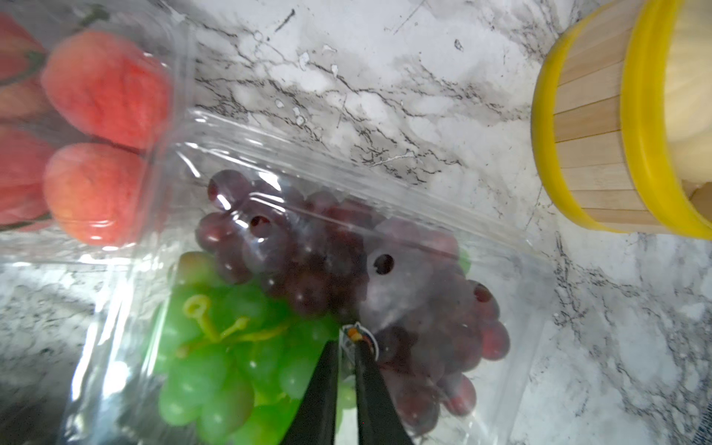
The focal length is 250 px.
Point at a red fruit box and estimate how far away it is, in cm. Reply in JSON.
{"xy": [290, 252], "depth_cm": 9.5}
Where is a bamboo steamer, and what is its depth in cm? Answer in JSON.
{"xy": [612, 183], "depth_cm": 16.1}
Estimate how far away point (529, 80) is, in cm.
19.1
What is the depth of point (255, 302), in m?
0.092
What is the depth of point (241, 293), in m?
0.092
